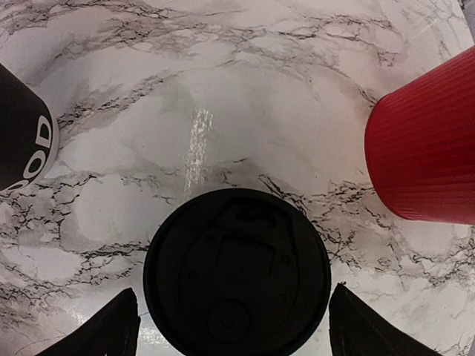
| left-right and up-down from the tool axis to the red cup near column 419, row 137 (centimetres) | 10.4 right; 5.7 up |
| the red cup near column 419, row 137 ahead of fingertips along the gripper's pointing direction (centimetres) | 5.0 |
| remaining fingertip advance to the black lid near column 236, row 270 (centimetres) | 1.1 |
